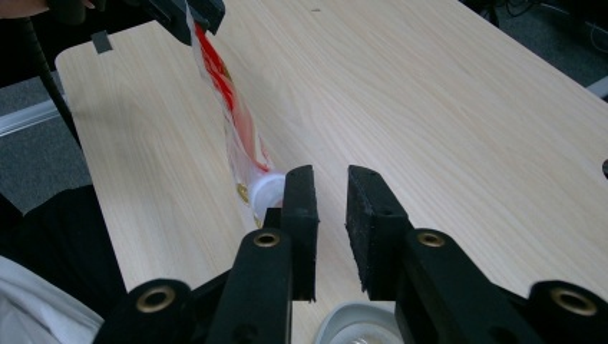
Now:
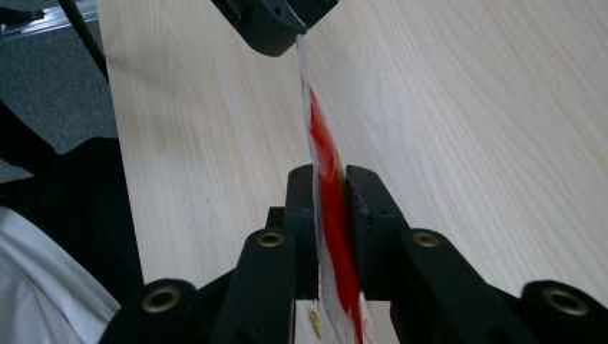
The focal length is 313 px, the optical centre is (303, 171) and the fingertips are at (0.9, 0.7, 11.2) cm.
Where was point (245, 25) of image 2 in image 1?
[174, 25]
